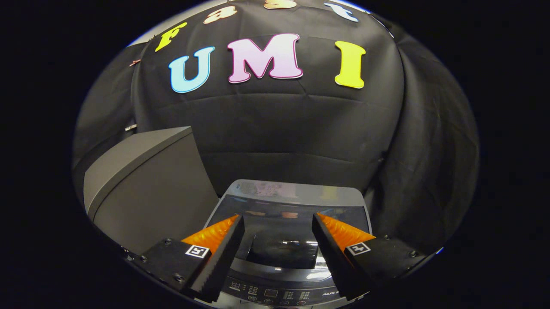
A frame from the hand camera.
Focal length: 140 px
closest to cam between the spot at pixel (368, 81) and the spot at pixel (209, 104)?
the spot at pixel (368, 81)
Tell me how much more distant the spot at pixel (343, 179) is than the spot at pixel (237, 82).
approx. 0.247 meters
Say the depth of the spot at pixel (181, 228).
approx. 0.231 meters
